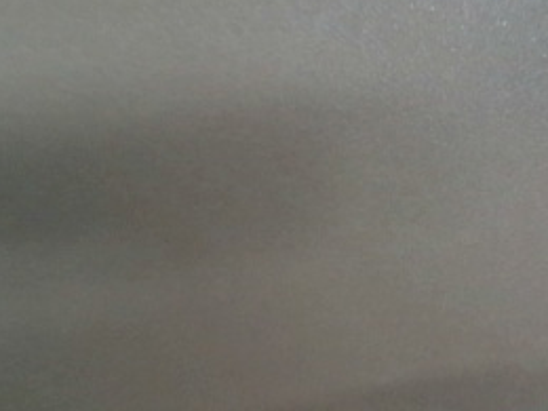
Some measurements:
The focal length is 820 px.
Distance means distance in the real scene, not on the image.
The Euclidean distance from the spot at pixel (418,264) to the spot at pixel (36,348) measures 8.9 cm.
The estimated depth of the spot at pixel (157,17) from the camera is 17.9 cm.
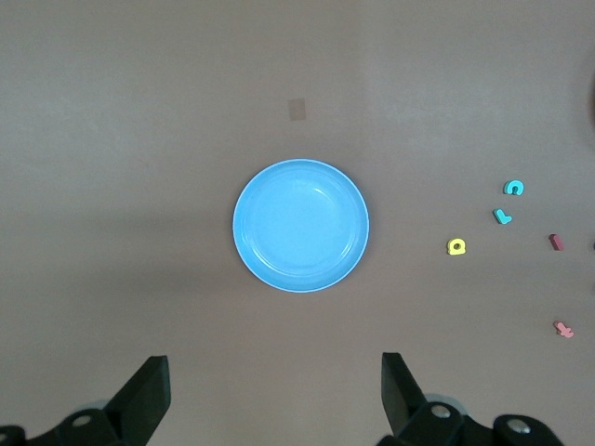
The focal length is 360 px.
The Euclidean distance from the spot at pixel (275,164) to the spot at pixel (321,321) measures 25.6 cm.
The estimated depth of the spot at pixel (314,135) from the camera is 52.5 cm.
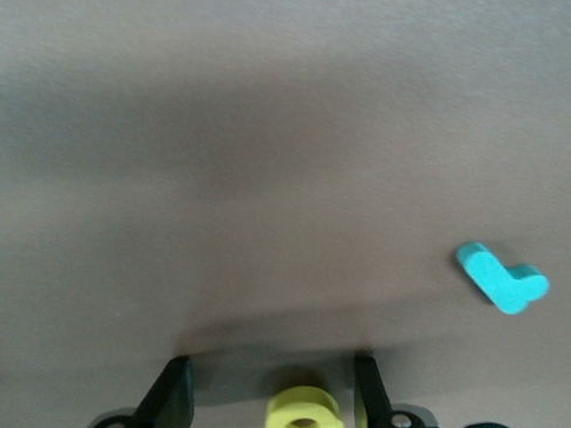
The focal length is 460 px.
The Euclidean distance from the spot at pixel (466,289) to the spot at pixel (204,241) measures 8.4 cm.
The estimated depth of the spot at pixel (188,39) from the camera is 12.0 cm.
